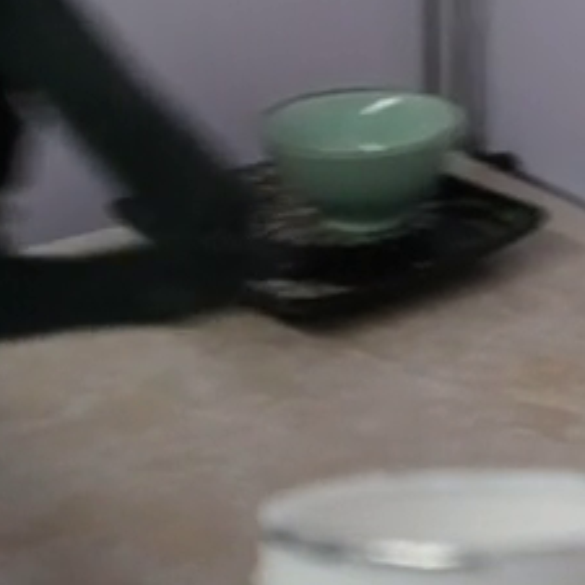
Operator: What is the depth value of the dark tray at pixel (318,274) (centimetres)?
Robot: 72.5 centimetres
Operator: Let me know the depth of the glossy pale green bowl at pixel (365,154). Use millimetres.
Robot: 725 millimetres
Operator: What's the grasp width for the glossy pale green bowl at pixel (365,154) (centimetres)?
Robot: 9.6 centimetres
